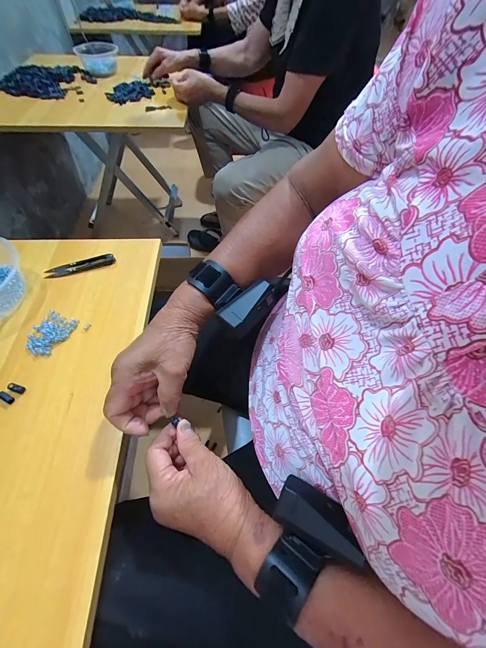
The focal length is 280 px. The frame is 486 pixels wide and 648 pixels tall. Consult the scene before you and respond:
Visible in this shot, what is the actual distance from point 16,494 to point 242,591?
0.229m

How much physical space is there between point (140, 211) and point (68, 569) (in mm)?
1316

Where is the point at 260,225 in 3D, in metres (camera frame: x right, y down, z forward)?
(0.020, -0.109, 0.313)

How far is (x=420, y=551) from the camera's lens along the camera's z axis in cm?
13.4

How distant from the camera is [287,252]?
0.331 m

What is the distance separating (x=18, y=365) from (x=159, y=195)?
4.060 ft

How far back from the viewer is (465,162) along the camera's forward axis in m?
0.147

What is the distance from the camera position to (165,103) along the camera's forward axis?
81.0 cm

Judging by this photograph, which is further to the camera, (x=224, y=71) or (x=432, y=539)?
(x=224, y=71)

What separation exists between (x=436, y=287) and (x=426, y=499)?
4.09 inches

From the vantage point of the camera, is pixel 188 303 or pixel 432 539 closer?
pixel 432 539

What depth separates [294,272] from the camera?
0.256 m

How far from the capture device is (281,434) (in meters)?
0.259

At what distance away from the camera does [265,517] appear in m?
0.248

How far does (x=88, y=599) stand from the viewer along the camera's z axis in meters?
0.236

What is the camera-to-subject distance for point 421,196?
17.0 centimetres

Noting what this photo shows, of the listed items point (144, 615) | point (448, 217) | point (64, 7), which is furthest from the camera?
point (64, 7)

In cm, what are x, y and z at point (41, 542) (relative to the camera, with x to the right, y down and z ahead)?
(-18.3, 19.7, 25.7)

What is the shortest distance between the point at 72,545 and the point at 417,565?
0.279 m

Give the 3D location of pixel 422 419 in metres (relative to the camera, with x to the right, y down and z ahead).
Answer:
(0.090, 0.048, 0.142)

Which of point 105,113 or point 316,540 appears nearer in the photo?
point 316,540

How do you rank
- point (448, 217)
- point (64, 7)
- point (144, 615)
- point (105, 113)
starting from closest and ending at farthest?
1. point (448, 217)
2. point (144, 615)
3. point (105, 113)
4. point (64, 7)

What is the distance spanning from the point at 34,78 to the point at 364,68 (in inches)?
34.76
